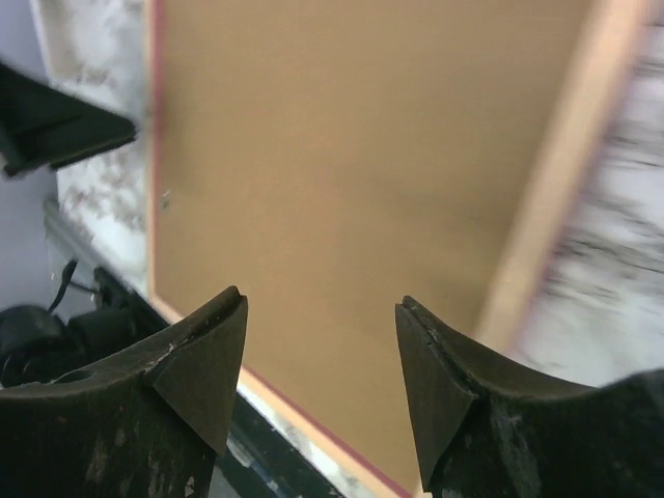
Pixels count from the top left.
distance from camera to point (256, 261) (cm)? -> approx. 31.6 centimeters
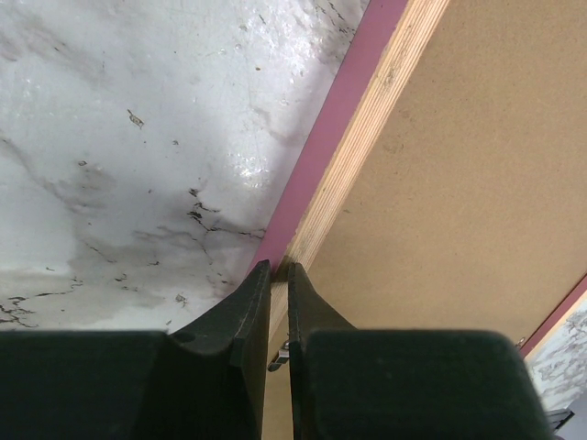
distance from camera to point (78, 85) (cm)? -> approx. 10.3 centimeters
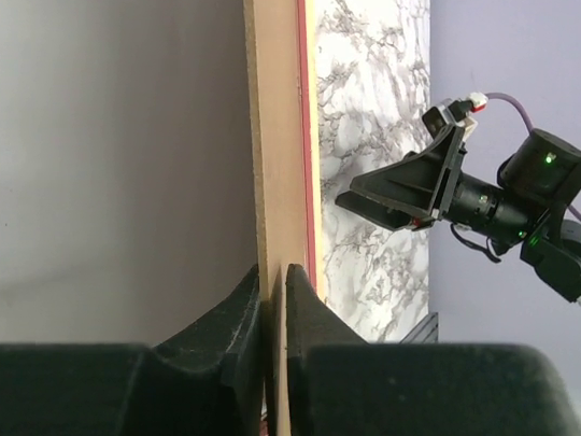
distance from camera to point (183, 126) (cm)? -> approx. 29.2 centimeters
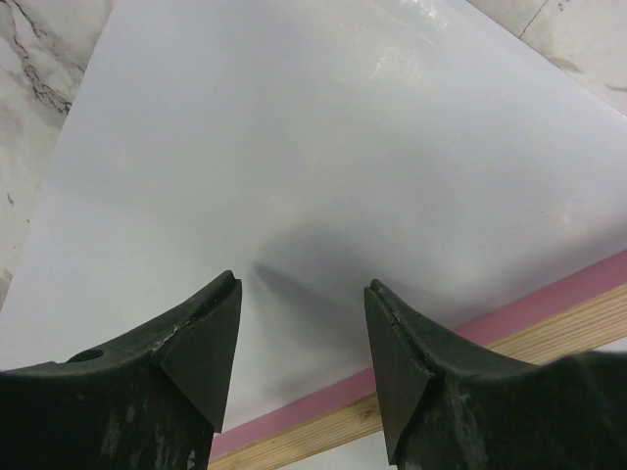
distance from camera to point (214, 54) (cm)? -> approx. 15.1 centimeters
